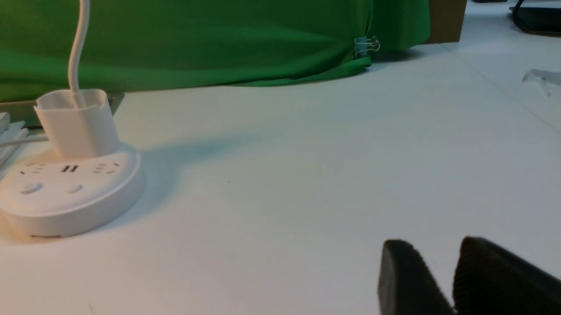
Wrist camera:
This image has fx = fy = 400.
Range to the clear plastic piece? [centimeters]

60.5

